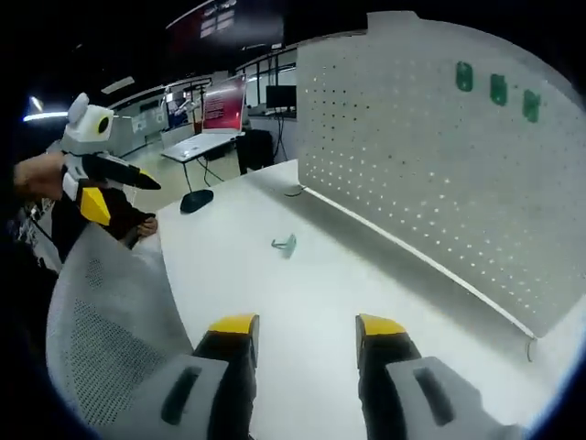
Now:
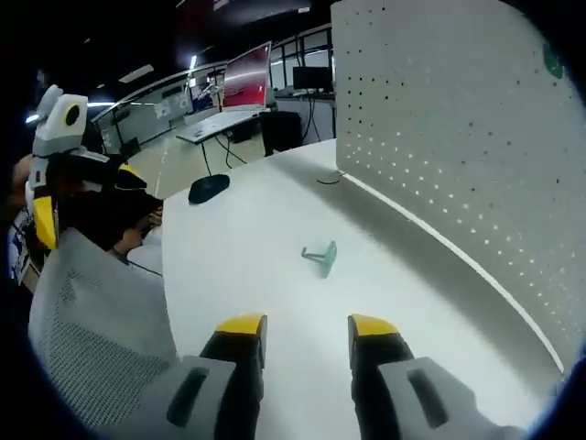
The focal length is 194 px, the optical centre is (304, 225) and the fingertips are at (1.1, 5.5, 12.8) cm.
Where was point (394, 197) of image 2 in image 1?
[347, 205]
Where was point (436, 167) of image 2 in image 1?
[383, 181]
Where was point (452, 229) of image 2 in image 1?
[398, 229]
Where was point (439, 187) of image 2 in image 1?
[384, 197]
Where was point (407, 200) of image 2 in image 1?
[358, 207]
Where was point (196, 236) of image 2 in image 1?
[190, 238]
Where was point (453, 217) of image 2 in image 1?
[397, 219]
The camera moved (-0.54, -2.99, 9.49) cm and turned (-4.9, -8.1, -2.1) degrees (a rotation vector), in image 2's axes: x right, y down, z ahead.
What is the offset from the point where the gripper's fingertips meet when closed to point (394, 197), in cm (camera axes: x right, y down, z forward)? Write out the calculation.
Same point in image 1: (347, 205)
Lens distortion: too large to triangulate
Depth by eye ≈ 29.9 cm
Right of the camera ≈ 15.0 cm
Down from the camera ≈ -4.6 cm
Offset = (right, down, depth) - fingertips = (15.0, -4.6, 29.9) - (1.1, 5.5, 12.8) = (13.9, -10.1, 17.1) cm
Between the fingers? no
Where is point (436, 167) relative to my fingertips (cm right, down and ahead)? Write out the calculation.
Same point in image 1: (383, 181)
Lens distortion: too large to triangulate
Depth by eye ≈ 20.8 cm
Right of the camera ≈ 17.6 cm
Down from the camera ≈ -7.8 cm
Offset = (right, down, depth) - fingertips = (17.6, -7.8, 20.8) - (1.1, 5.5, 12.8) = (16.5, -13.3, 8.0) cm
Between the fingers? no
